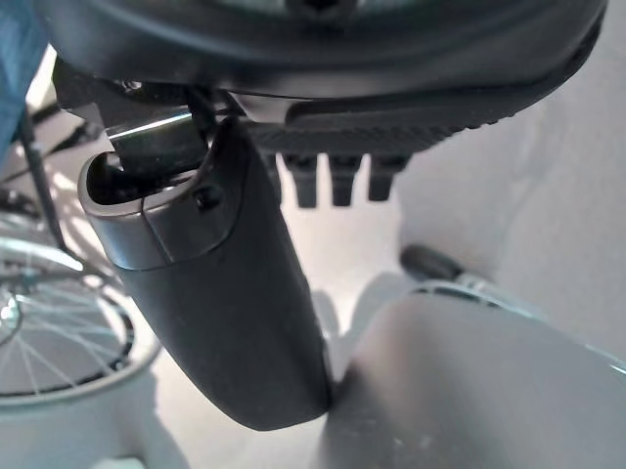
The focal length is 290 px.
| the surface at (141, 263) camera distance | 6 cm. |
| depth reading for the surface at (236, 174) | 6 cm. |
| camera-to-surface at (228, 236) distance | 6 cm. |
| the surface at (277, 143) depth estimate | 9 cm. |
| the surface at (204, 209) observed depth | 6 cm. |
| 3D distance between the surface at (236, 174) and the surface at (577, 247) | 68 cm. |
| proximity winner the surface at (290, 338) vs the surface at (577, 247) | The surface at (290, 338). |
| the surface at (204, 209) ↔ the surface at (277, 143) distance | 4 cm. |
